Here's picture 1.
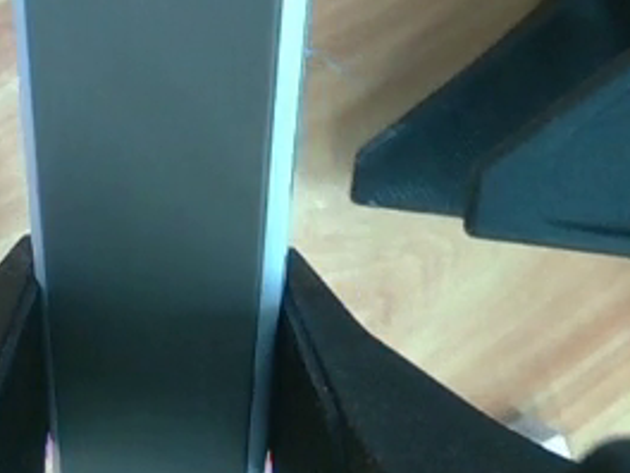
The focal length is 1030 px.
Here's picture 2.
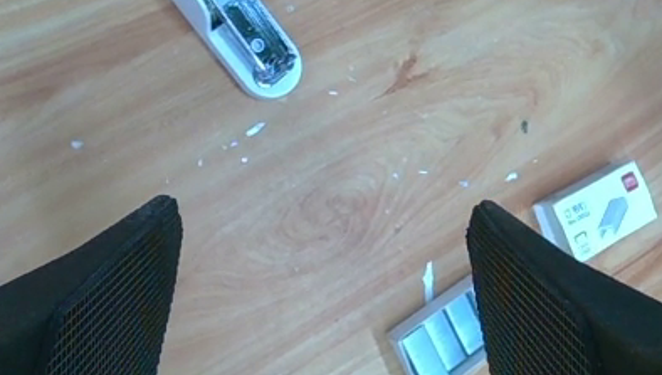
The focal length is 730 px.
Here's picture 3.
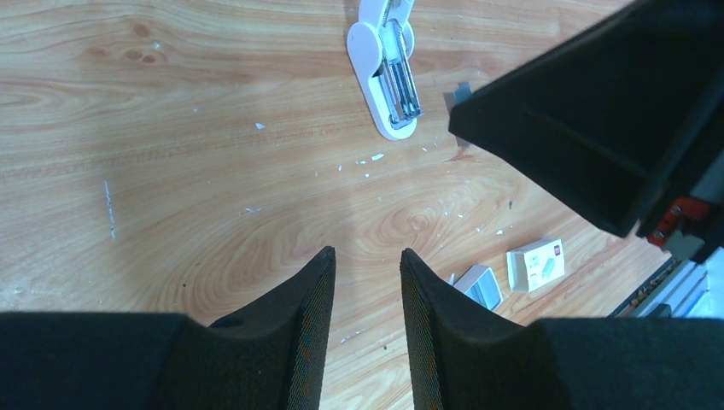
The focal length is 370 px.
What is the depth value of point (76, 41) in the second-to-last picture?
27.3 centimetres

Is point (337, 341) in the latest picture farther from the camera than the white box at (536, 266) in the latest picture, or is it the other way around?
The white box at (536, 266) in the latest picture

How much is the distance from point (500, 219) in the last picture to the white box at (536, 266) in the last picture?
4.4 centimetres

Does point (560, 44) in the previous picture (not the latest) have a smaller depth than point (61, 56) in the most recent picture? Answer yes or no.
No

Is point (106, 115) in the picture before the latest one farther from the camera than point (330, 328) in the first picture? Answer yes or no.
Yes

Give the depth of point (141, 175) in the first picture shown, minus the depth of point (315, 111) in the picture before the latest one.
-20.7 centimetres

